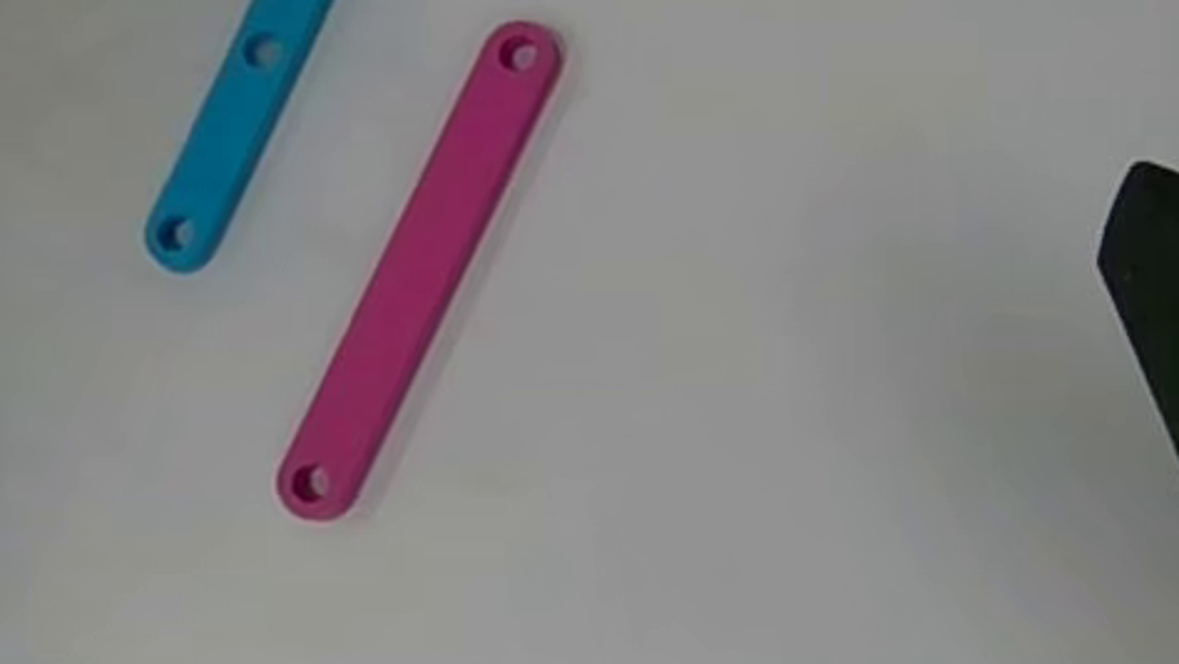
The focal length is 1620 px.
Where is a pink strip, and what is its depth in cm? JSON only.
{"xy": [443, 222], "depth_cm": 38.4}
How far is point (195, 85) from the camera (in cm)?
42.6
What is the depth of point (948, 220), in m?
0.351
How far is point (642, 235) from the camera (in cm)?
37.4
